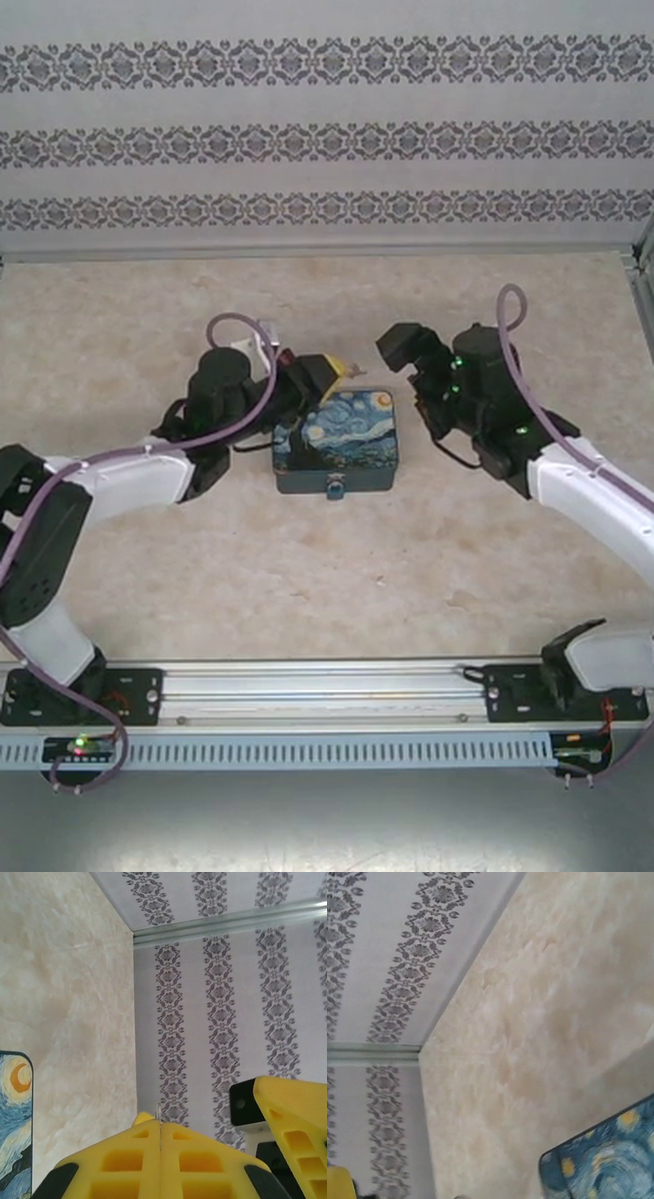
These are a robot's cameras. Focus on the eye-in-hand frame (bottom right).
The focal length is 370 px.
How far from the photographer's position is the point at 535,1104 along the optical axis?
0.424m

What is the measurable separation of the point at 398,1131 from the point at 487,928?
19.04 inches

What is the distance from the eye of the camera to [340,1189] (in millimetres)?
92

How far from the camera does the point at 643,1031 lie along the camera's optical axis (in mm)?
288

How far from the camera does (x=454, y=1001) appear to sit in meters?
0.668

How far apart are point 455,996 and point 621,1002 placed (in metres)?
0.394

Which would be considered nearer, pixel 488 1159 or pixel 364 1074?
pixel 488 1159

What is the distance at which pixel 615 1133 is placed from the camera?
21.2 cm

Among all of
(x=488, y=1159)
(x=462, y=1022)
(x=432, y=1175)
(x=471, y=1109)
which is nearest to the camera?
(x=488, y=1159)

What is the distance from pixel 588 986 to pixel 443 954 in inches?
13.70

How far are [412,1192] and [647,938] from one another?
2.243 feet

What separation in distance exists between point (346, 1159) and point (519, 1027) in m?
0.501

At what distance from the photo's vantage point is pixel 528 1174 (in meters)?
0.432

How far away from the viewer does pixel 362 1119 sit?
2.635 ft

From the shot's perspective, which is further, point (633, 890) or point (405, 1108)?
point (405, 1108)

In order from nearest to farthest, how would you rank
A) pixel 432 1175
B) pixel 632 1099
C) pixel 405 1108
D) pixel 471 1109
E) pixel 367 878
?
pixel 632 1099
pixel 367 878
pixel 471 1109
pixel 432 1175
pixel 405 1108

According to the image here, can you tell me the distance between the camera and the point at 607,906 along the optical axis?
0.332 metres

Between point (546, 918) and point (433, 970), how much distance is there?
0.302 m

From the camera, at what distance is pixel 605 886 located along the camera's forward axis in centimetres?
33.5

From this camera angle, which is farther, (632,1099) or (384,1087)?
(384,1087)

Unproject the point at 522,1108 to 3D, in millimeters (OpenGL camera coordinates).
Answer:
(40, -90, -451)

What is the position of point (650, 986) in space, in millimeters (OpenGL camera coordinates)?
(128, 39, -283)

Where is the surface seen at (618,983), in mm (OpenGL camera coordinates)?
(113, 46, -314)
